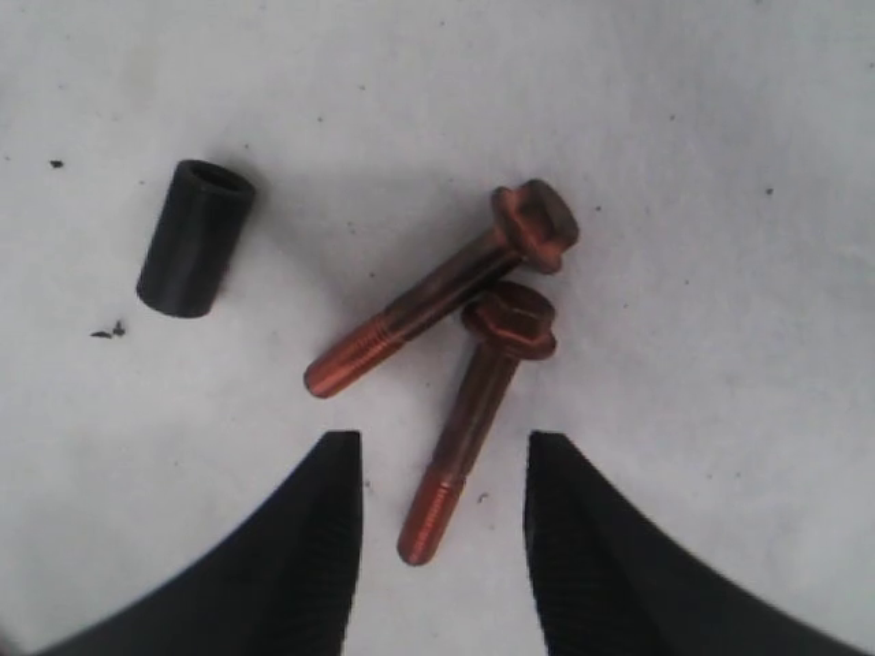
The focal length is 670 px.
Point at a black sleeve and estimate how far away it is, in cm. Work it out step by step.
Pixel: (196, 237)
Opposite edges: (170, 315), (220, 167)
Span in pixels = sqrt((220 - 170)**2 + (315 - 167)**2) = 156 px
Actual span ~ 3.6 cm
Distance from the camera = focal length * actual span / span in pixels = 670 * 3.6 / 156 = 15.5 cm
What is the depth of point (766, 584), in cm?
14.6
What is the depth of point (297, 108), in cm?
15.3
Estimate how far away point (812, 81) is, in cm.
12.3
